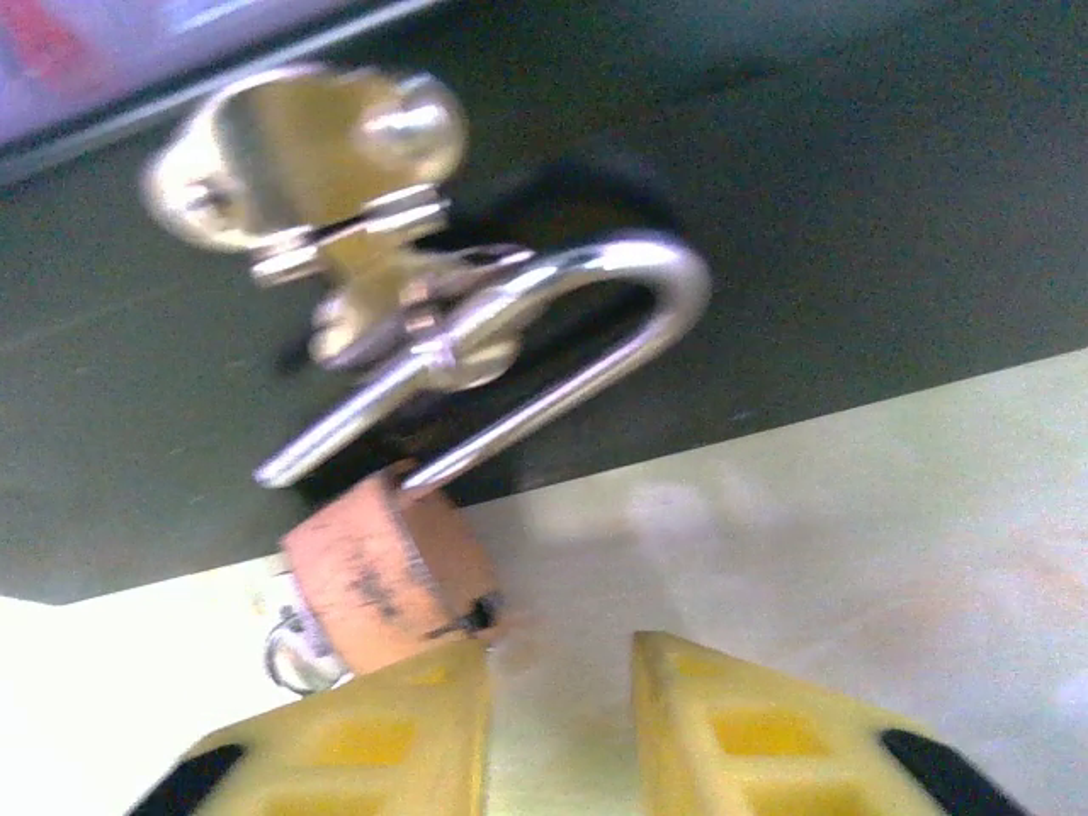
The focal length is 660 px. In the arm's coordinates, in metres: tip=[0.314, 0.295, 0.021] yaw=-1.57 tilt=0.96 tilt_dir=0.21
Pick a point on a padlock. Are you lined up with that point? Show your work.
Padlock: pixel (378, 578)
Where the gripper would land if lowered vertically: (581, 676)
Error right in the picture ≈ -0.019 m
Error up in the picture ≈ 0.010 m
Picture right, in the arm's axes = (cos(yaw), sin(yaw)) = (cos(-1.57), sin(-1.57)) = (0.001, -1.000)
Picture up, in the arm's axes = (-sin(yaw), cos(yaw)) = (1.000, 0.001)
Move = error right · picture right + error up · picture up = -0.019 · (0.001, -1.000) + 0.010 · (1.000, 0.001) = (0.010, 0.019) m
Target = tip + move = (0.314, 0.295) + (0.010, 0.019) = (0.324, 0.314) m
Distance to move = √(0.010² + 0.019²) = 0.021 m
Lined up (within 0.02 m)? 0.021 ≥ 0.02, so no
